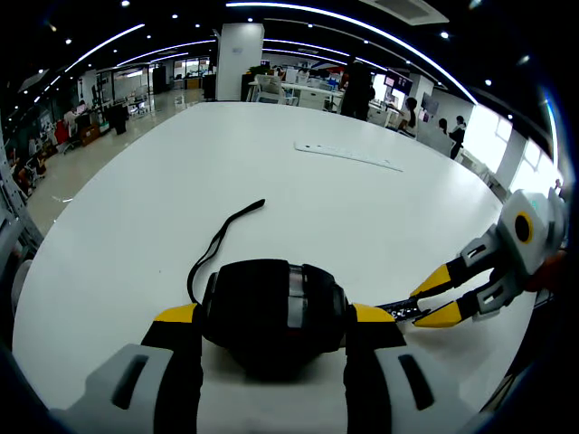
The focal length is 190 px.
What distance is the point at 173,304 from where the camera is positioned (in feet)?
0.450

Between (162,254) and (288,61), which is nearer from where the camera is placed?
(162,254)

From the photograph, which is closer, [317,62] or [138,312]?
[138,312]

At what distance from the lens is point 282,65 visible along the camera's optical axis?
171.75 inches

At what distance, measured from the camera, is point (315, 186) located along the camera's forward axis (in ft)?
0.981

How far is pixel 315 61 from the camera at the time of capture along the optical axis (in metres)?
4.261

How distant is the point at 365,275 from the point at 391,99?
413.4 centimetres

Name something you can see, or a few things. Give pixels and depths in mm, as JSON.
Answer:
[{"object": "black tape measure case", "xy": [270, 295], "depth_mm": 84}]

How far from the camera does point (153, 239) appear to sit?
0.182 metres

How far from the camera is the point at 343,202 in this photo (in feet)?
0.912

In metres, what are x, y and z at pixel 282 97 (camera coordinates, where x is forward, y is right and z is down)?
(2.315, -0.003, -1.752)

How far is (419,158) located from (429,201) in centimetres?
38.9

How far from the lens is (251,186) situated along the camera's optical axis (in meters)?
0.276

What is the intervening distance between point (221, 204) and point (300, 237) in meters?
0.110

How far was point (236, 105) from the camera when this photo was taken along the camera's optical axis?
2.407 ft

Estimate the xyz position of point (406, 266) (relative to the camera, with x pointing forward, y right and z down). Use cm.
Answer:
(20.2, 15.8, 5.8)

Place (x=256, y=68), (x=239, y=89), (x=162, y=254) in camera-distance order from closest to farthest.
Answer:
(x=162, y=254)
(x=256, y=68)
(x=239, y=89)

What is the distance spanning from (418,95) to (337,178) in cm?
483.8
